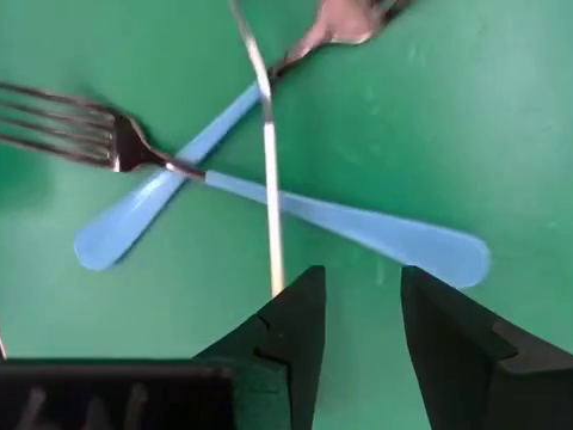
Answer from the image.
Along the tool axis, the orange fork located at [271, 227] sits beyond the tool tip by 0.03 metres.
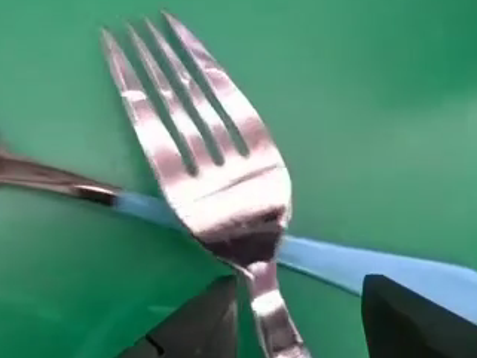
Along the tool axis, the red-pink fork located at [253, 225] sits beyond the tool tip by 0.01 metres.
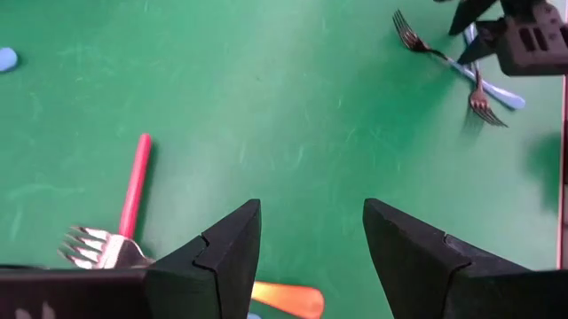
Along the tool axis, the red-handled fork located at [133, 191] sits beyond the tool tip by 0.10 metres.
